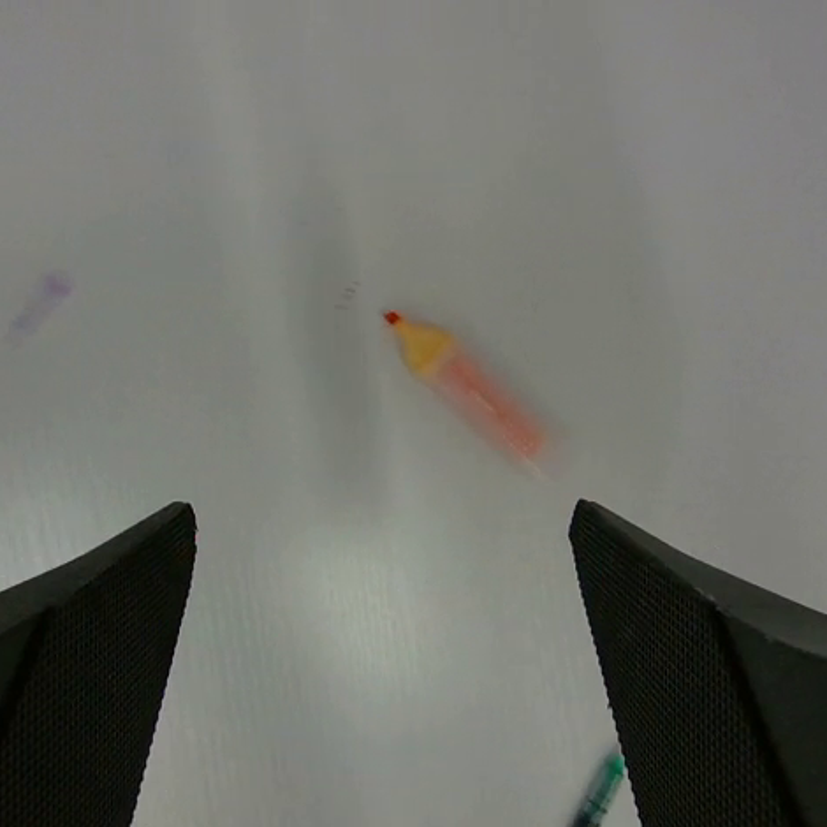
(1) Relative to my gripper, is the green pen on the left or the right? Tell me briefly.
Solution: Should be right.
